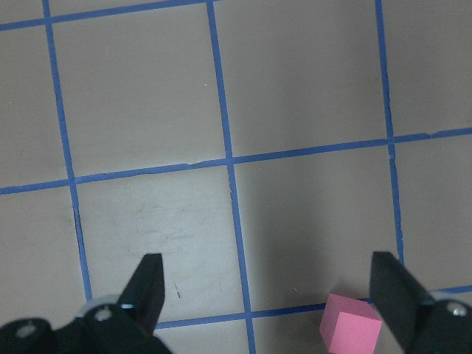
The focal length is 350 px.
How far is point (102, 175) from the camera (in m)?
0.513
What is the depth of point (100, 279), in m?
0.523
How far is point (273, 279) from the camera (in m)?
0.521
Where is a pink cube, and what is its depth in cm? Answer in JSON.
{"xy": [349, 333], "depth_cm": 46.4}
